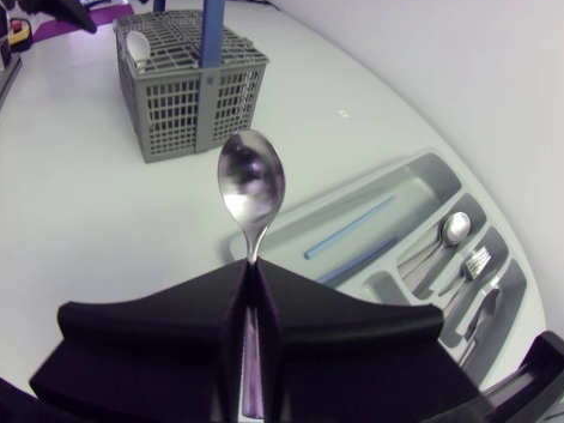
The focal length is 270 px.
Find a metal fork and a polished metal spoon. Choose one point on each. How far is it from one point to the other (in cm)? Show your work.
Metal fork: at (475, 261), depth ≈ 28.9 cm
Polished metal spoon: at (250, 185), depth ≈ 10.4 cm
Offset across the image ≈ 33.7 cm
Depth offset = 28.9 - 10.4 = 18.5 cm
Distance = √(offset across the image² + depth offset²) = √(33.7² + 18.5²) = 38.4 cm
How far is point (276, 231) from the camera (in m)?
0.246
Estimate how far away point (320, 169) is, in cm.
35.8
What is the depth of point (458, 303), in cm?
25.5
